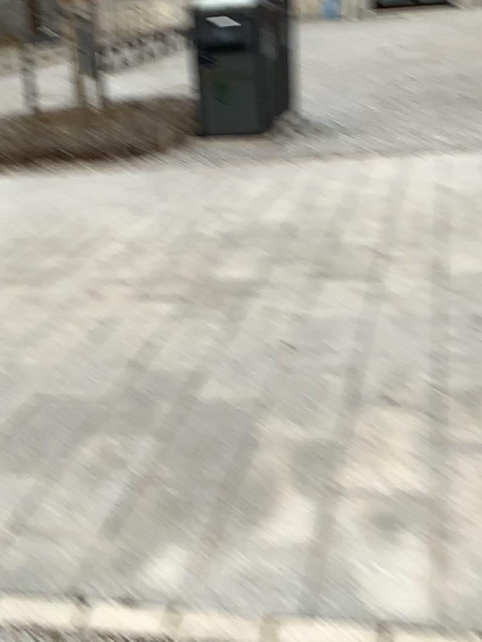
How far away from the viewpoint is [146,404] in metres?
3.64

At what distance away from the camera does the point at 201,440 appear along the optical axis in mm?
3300

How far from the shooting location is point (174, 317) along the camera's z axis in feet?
14.7

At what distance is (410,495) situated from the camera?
9.38 ft

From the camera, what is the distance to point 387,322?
165 inches

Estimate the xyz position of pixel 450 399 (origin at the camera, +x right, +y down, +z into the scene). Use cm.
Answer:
(73, 27, 347)

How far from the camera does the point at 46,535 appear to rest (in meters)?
2.76

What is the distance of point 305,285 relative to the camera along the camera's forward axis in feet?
15.3

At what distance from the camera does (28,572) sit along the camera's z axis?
8.52 ft

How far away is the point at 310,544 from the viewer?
2.65 meters
